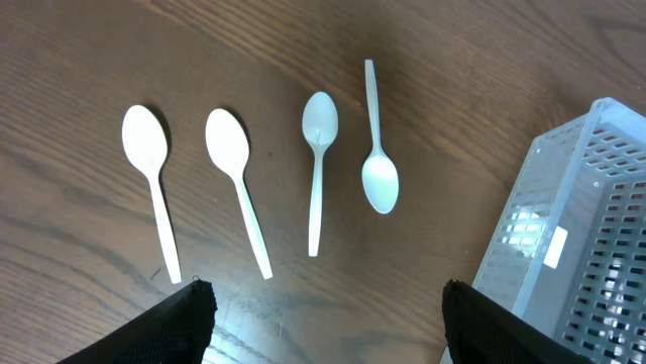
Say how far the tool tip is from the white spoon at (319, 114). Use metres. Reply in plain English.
The separation between the fingertips and the white spoon at (319, 114) measures 0.267m.
